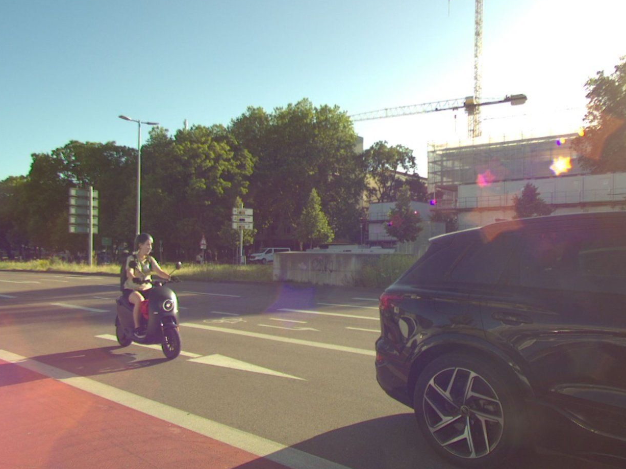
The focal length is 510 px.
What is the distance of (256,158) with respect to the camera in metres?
71.7

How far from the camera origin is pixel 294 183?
72966 millimetres

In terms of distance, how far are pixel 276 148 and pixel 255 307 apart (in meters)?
69.3

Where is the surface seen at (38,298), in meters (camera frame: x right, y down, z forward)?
(-8.49, 1.94, 16.13)

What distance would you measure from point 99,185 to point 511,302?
7948 centimetres

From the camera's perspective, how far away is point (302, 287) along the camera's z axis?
17462 mm

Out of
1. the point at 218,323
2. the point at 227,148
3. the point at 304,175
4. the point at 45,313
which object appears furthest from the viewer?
the point at 304,175

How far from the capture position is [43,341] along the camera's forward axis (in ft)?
28.0

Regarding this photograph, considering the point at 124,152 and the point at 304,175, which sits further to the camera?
the point at 124,152

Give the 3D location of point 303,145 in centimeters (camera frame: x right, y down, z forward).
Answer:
(-137, -1348, 7950)

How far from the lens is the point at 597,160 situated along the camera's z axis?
57.4 metres

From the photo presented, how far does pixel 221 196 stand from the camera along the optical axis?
63.7m

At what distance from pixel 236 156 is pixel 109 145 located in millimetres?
23348

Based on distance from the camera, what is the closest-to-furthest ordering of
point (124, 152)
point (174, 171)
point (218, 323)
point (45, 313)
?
point (218, 323) < point (45, 313) < point (174, 171) < point (124, 152)

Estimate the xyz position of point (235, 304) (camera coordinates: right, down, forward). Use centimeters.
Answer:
(-203, 178, 1344)

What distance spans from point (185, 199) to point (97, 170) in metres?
16.0

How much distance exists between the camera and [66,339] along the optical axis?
8576mm

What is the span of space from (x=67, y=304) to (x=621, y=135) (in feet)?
181

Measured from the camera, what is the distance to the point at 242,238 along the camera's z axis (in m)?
46.5

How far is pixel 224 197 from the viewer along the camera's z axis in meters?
64.8

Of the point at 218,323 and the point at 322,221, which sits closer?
the point at 218,323

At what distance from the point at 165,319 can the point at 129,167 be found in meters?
74.2

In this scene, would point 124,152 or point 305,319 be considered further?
point 124,152
